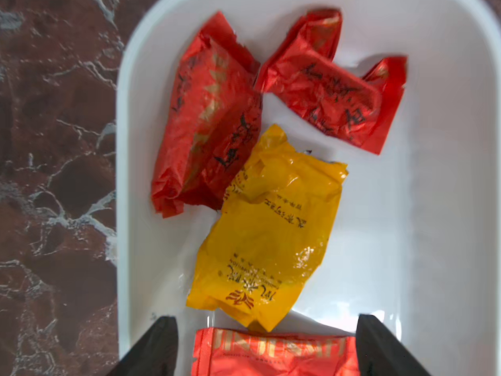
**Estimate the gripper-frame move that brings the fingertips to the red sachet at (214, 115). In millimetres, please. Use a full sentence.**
The move that takes the tool tip to the red sachet at (214, 115), in its own frame, is 25 mm left, 53 mm up and 67 mm forward.

